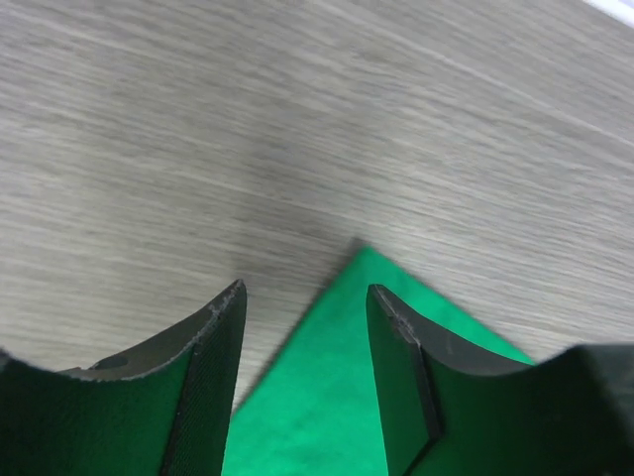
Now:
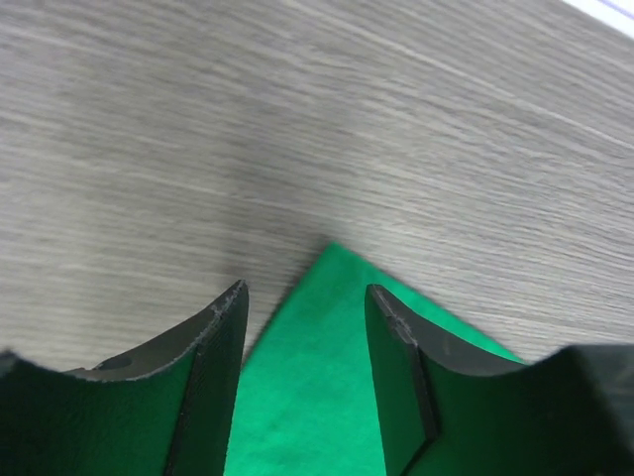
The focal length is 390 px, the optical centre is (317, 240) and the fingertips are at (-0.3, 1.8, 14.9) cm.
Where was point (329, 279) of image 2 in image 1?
[360, 282]
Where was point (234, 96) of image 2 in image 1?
[275, 100]
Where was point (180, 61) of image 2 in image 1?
[227, 65]
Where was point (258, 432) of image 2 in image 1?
[282, 430]
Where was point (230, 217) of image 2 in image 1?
[266, 218]
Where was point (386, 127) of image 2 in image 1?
[423, 134]
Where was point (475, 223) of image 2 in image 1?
[507, 233]
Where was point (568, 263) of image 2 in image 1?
[600, 277]
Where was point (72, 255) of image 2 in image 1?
[115, 248]
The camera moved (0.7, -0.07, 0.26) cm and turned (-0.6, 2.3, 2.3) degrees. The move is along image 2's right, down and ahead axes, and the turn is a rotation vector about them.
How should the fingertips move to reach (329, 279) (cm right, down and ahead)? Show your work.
In image 1: (360, 282)
Lens distortion: small
With the camera's turn undone = (360, 282) rotated by (0.6, -2.3, -2.3) degrees = (346, 276)
Disparity in x = 346 - 329 = 17 px
Pixels from centre = 346 - 317 = 29 px
Depth = (focal length × move right - pixels from centre × move ahead) / disparity = (390 × 0.7 - 29 × 0.26) / 17 = (273 - 7.54) / 17 = 265.46 / 17 = 15.6 cm
Right of the camera = (x - centre x) × depth / focal length = (329 - 317) × 15.6 / 390 = 0.5 cm
Down from the camera = (y - centre y) × depth / focal length = (279 - 240) × 15.6 / 390 = 1.6 cm
Offset = (right, down, depth) - fingertips = (0.5, 1.6, 15.6) - (-0.3, 1.8, 14.9) = (0.8, -0.2, 0.7) cm
Would closing now pinch that exact spot? maybe
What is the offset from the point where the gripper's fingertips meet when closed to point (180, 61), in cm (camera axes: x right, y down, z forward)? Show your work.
In image 1: (227, 65)
Lens distortion: small
With the camera's turn undone = (227, 65) rotated by (0.6, -2.3, -2.3) degrees = (203, 62)
Disparity in x = 203 - 180 = 23 px
Pixels from centre = 203 - 317 = -114 px
Depth = (focal length × move right - pixels from centre × move ahead) / disparity = (390 × 0.7 - (-114) × 0.26) / 23 = (273 - (-29.64)) / 23 = 302.64 / 23 = 13.2 cm
Right of the camera = (x - centre x) × depth / focal length = (180 - 317) × 13.2 / 390 = -4.6 cm
Down from the camera = (y - centre y) × depth / focal length = (61 - 240) × 13.2 / 390 = -6.1 cm
Offset = (right, down, depth) - fingertips = (-4.6, -6.1, 13.2) - (-0.3, 1.8, 14.9) = (-4.3, -7.9, -1.7) cm
Would closing now pinch that exact spot? no
